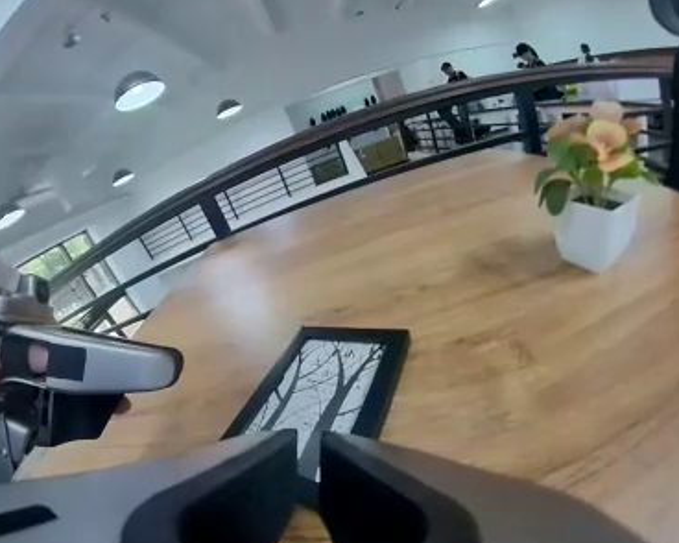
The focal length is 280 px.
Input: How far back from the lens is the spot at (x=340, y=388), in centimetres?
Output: ~20.0 cm.
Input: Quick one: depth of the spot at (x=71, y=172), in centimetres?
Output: ~345.2 cm.
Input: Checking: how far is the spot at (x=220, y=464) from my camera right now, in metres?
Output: ~0.068 m.
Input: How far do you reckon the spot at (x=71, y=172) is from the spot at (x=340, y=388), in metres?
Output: ~5.910 m.
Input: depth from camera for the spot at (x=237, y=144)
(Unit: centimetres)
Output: ~526.1 cm.
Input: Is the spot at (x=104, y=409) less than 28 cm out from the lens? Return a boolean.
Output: True
